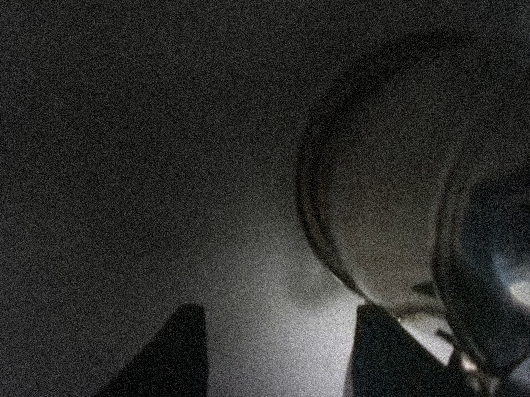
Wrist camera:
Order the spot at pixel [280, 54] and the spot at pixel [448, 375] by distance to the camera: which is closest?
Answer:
the spot at pixel [448, 375]
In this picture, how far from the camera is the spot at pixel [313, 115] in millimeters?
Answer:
157 millimetres
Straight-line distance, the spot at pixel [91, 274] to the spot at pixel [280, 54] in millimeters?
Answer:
89 millimetres
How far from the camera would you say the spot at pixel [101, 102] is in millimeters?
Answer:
151 millimetres
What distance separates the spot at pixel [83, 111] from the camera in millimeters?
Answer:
150 millimetres
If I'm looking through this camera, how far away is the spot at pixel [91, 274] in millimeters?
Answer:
153 millimetres
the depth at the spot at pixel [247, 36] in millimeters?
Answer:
154 millimetres
